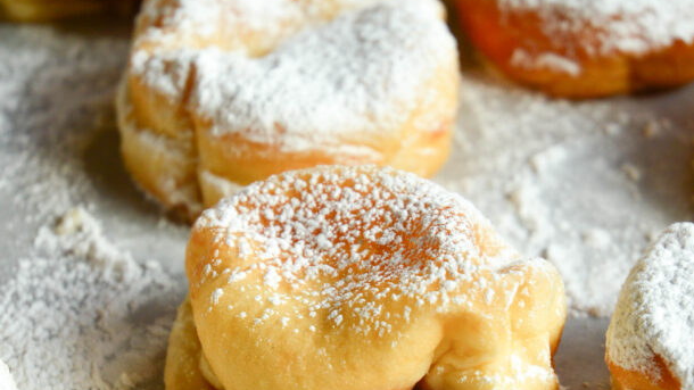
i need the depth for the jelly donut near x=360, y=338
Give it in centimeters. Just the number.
32.7
